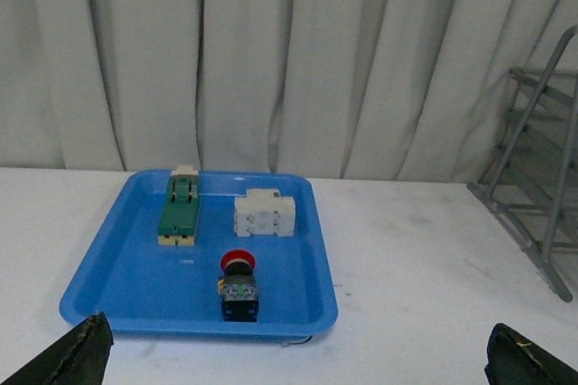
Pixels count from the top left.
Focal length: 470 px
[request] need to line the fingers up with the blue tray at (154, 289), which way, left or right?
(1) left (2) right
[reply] (1)
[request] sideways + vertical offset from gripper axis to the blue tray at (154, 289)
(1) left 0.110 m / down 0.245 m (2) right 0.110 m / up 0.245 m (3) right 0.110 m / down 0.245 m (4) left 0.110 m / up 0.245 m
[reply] (1)
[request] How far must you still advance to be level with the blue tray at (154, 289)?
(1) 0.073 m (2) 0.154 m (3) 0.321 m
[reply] (3)
